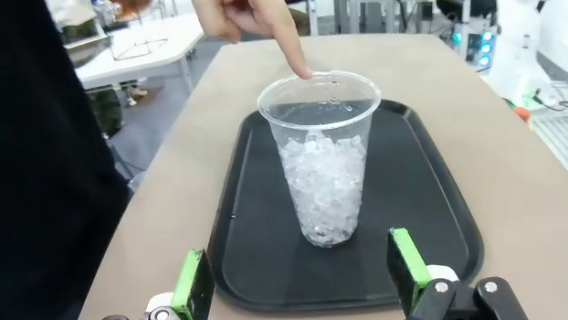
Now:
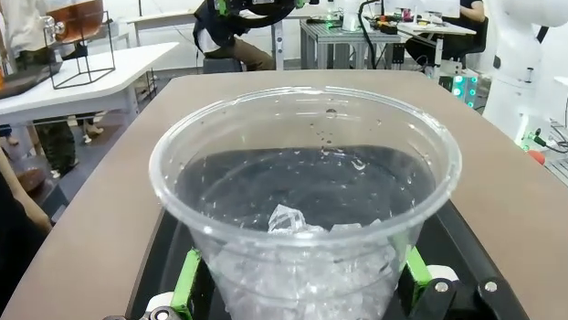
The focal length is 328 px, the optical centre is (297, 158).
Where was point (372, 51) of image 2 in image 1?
[402, 9]
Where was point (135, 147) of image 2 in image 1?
[204, 105]
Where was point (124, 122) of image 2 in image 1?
[166, 83]
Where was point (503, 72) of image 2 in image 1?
[504, 39]
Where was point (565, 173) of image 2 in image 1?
[561, 129]
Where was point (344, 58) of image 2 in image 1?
[376, 14]
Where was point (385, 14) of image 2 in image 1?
out of view
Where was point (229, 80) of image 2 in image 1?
[271, 47]
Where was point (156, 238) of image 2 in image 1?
[233, 162]
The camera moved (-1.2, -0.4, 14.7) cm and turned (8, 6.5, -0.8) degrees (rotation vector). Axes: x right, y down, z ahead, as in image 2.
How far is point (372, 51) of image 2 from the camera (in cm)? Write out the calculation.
Match in image 1: (402, 9)
Lens distortion: too large to triangulate
Depth ~ 220.5 cm
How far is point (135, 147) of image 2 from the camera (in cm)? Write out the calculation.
Match in image 1: (204, 105)
Lens distortion: too large to triangulate
Depth ~ 41.3 cm
